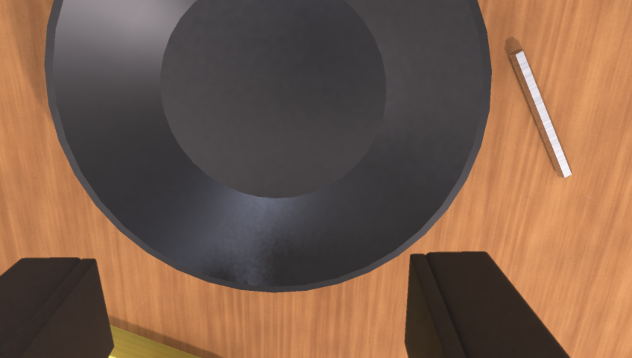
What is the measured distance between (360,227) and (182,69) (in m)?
0.097

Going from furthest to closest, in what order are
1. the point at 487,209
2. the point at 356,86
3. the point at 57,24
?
the point at 487,209, the point at 356,86, the point at 57,24

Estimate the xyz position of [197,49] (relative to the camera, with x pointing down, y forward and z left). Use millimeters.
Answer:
(-51, 193, 46)

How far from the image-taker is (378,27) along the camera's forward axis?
0.188 meters

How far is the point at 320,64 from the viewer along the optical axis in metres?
0.195

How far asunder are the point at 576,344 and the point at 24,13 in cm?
29.4

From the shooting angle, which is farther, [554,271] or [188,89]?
[554,271]

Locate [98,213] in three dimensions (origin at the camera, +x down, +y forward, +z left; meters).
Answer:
(0.016, 0.225, 0.099)

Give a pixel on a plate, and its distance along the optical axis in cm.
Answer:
(270,127), 20.5 cm

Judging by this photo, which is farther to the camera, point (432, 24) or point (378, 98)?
point (378, 98)

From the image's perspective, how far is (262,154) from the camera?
0.209m

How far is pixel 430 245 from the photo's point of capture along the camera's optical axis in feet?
0.753

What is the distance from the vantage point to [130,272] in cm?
23.6

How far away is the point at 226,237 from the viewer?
213 mm

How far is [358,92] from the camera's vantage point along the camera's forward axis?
0.653 ft

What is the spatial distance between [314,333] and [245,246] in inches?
2.66

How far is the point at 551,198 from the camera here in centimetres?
22.0
